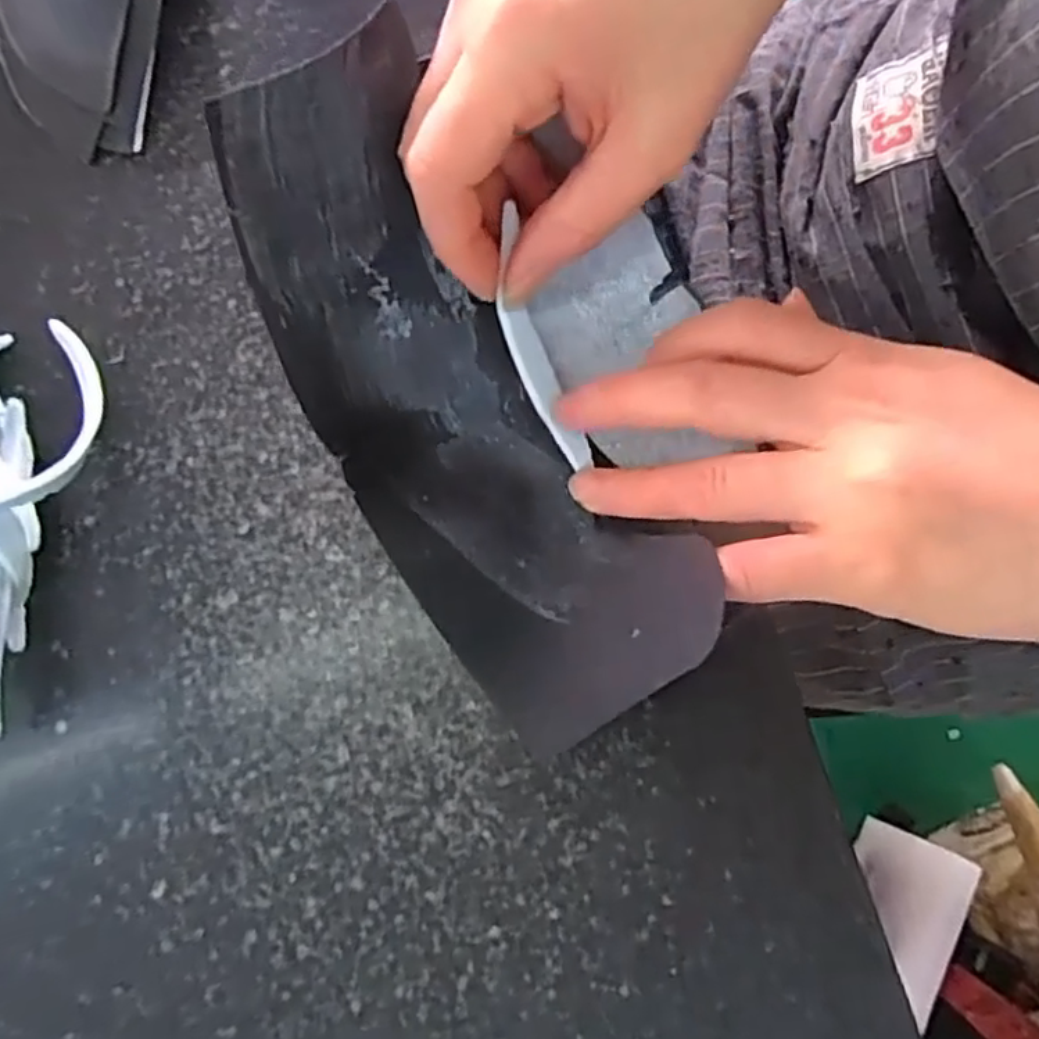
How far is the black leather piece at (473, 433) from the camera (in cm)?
22.8
